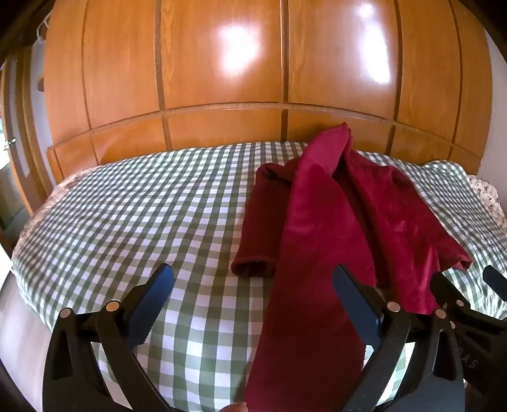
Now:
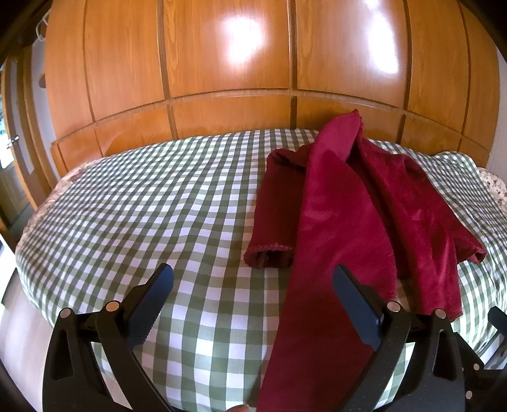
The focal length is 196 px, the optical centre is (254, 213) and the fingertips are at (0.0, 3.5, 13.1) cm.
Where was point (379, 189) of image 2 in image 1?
[363, 202]
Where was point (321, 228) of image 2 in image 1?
[303, 241]
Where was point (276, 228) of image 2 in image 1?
[261, 240]
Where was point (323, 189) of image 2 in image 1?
[307, 203]
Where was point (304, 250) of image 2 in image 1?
[286, 261]
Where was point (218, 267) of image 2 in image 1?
[207, 276]
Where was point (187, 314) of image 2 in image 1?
[179, 318]
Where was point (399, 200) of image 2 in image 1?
[382, 212]
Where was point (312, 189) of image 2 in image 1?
[297, 203]
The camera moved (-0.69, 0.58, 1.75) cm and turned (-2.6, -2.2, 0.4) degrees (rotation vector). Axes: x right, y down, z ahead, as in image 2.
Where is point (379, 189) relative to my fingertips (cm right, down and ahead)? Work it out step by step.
Same point in image 1: (363, 202)
Lens distortion: too large to triangulate
Estimated depth ≈ 26.0 cm
Right of the camera ≈ 19.5 cm
Down from the camera ≈ -3.8 cm
Offset = (right, down, depth) − fingertips = (19.5, -3.8, 26.0) − (0.0, 3.5, 13.1) = (19.5, -7.3, 12.9) cm
Between the fingers? no
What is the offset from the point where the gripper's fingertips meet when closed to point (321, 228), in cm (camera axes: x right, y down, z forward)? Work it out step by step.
Same point in image 1: (303, 241)
Lens distortion: too large to triangulate
Estimated depth ≈ 18.3 cm
Right of the camera ≈ 6.5 cm
Down from the camera ≈ 1.5 cm
Offset = (right, down, depth) − fingertips = (6.5, 1.5, 18.3) − (0.0, 3.5, 13.1) = (6.5, -2.0, 5.2) cm
Between the fingers? no
